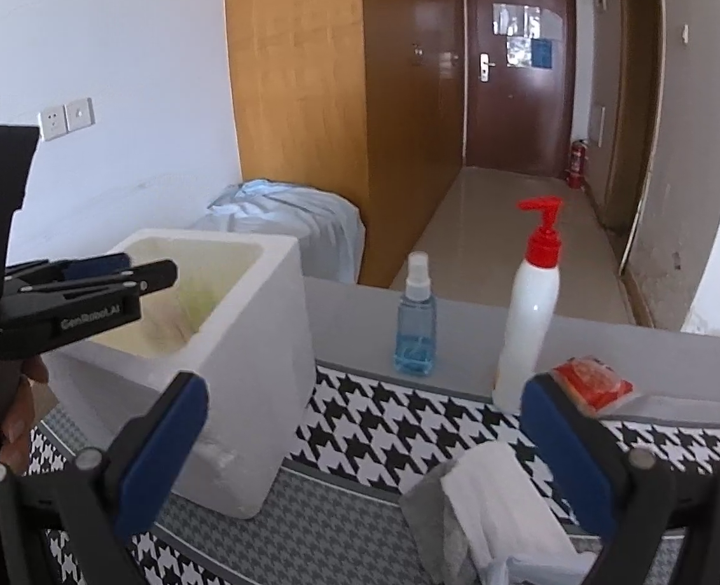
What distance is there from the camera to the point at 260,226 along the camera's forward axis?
1296 mm

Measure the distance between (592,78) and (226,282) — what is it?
3688mm

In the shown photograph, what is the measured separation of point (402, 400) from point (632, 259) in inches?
77.45

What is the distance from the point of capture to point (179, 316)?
1.181 ft

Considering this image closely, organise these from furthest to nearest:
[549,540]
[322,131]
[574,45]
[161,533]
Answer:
[574,45] → [322,131] → [161,533] → [549,540]

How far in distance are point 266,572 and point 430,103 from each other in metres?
2.30

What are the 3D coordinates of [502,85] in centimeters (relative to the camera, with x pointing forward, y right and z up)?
(305.0, 132.2, 189.0)

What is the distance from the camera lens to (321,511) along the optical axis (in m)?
0.27

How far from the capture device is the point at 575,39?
252.7cm

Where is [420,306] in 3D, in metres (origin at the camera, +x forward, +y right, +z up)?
(0.352, 0.055, -0.013)

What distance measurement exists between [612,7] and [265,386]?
3.17m

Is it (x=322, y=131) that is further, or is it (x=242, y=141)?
(x=242, y=141)

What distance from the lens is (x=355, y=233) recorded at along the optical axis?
1412 millimetres

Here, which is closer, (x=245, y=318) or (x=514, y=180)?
(x=245, y=318)

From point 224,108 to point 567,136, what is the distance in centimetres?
308.7

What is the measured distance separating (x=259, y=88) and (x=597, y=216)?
2.51m

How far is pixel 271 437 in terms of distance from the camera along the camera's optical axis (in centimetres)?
28.5

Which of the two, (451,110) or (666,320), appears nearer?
(666,320)

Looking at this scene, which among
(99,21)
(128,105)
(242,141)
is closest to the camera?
(99,21)

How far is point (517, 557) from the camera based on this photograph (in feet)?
0.58

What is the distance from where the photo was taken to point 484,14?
2.73 m

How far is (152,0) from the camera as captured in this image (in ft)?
2.87

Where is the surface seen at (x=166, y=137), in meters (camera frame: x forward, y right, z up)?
(1.150, -0.675, 0.527)
